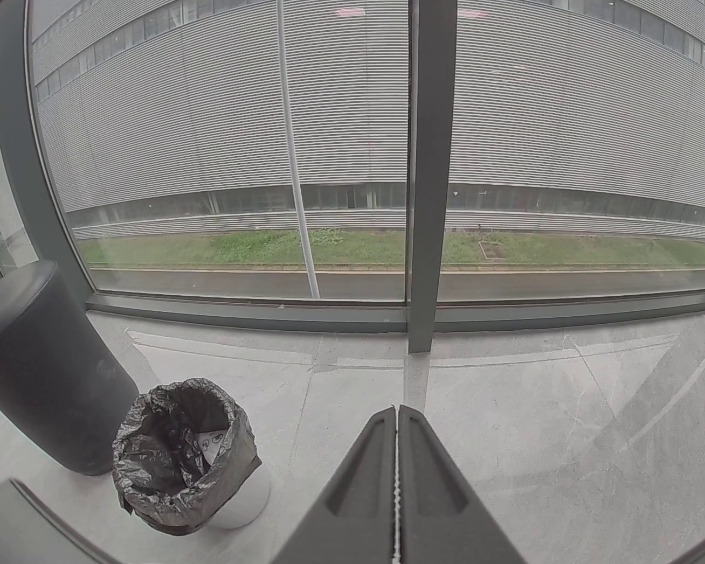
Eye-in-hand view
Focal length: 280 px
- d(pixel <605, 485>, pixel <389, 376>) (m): 0.575
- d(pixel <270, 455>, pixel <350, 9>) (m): 0.979
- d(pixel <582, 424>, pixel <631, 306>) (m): 0.547
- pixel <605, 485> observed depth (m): 0.367
